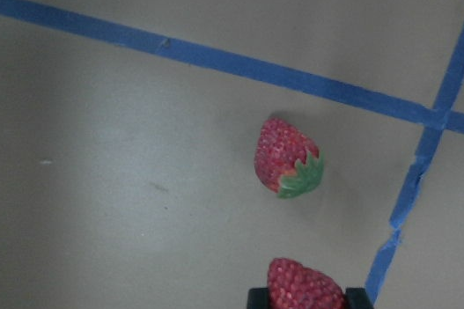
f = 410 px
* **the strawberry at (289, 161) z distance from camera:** 18.0 cm
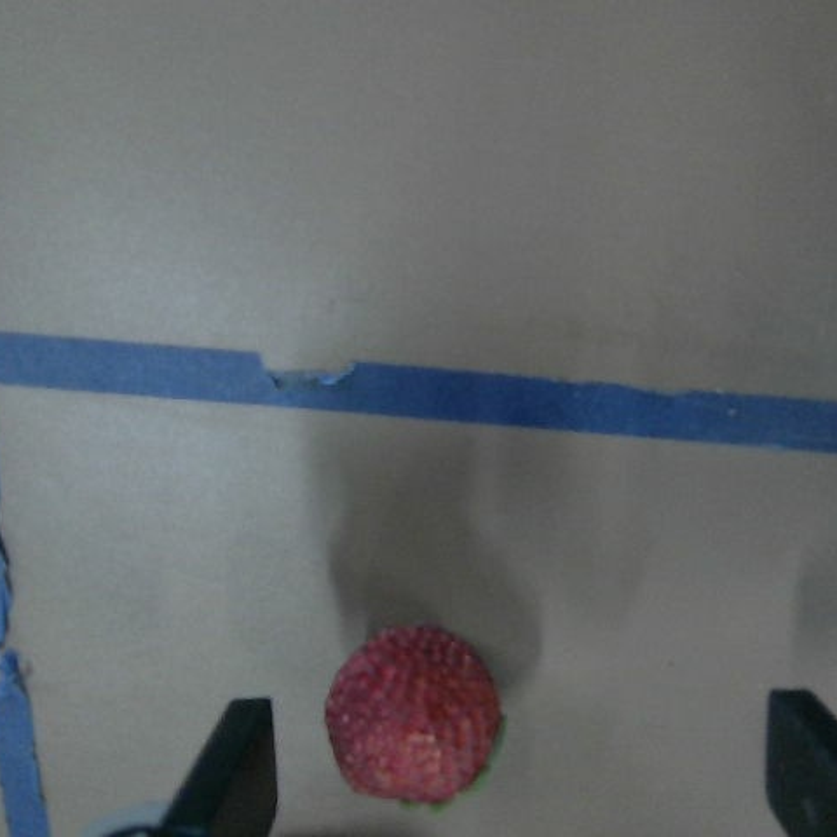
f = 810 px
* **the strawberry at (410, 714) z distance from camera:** 13.4 cm
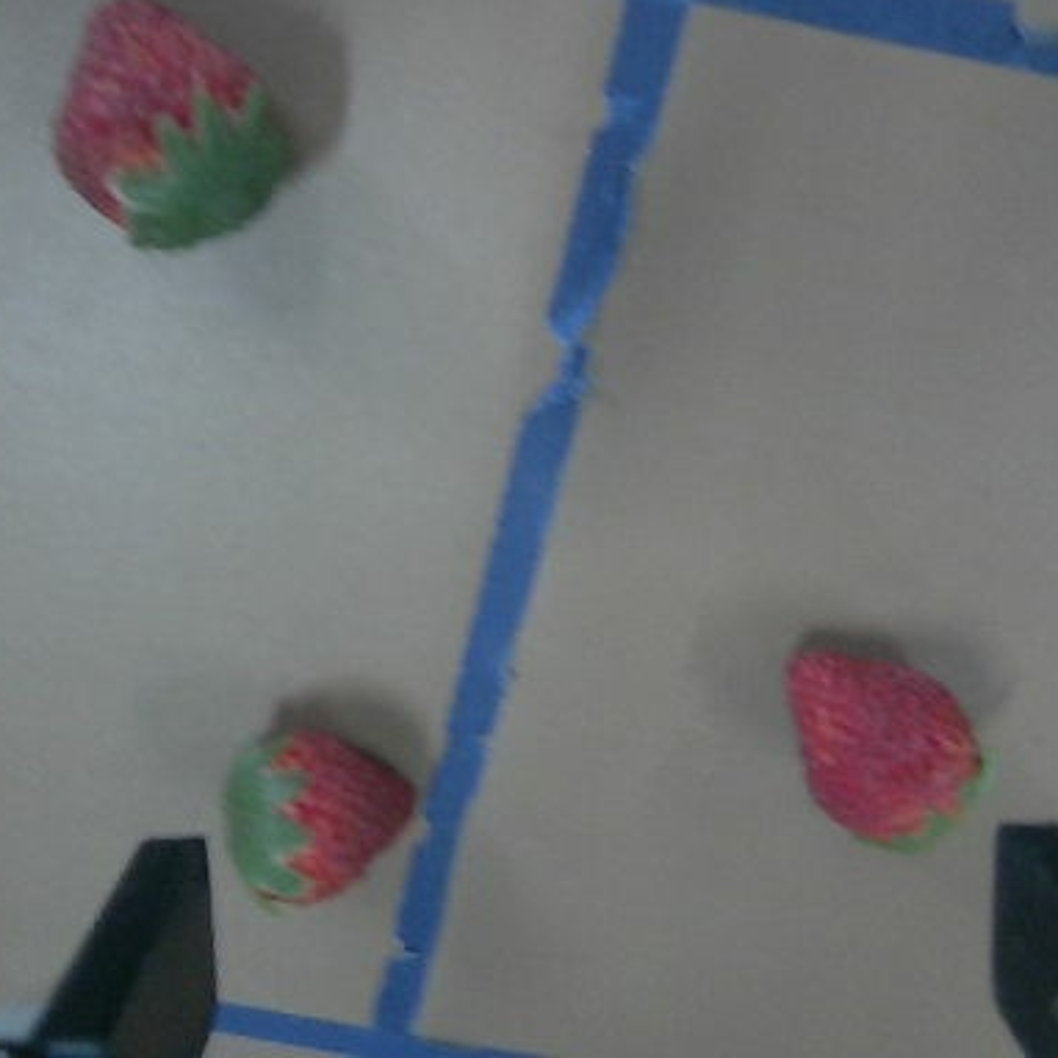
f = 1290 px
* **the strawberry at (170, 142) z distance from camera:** 17.8 cm
